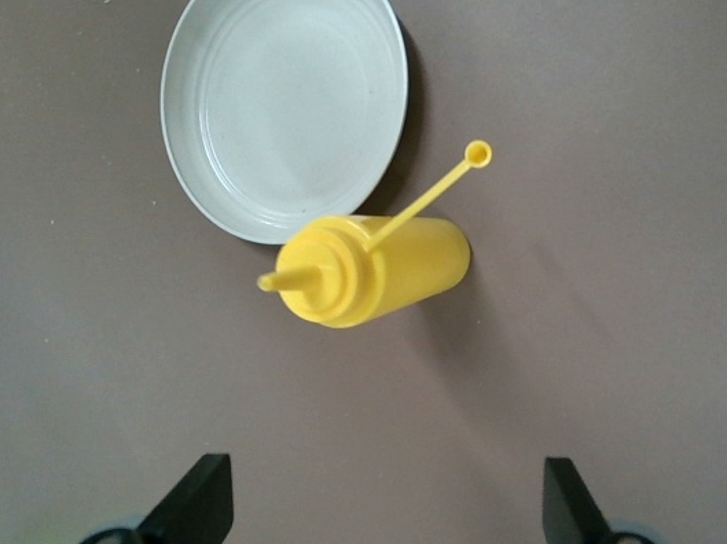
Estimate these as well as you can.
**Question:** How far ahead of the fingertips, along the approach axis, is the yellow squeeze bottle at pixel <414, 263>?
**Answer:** 0.097 m.

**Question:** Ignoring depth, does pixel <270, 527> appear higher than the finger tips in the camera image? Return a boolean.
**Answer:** False.

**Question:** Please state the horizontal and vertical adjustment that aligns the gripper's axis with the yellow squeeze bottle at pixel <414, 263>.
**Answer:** Right: 0.005 m, up: 0.055 m.

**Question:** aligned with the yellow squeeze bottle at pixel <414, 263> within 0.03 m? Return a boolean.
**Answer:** False

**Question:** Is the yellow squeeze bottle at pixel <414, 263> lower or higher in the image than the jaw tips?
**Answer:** Higher.

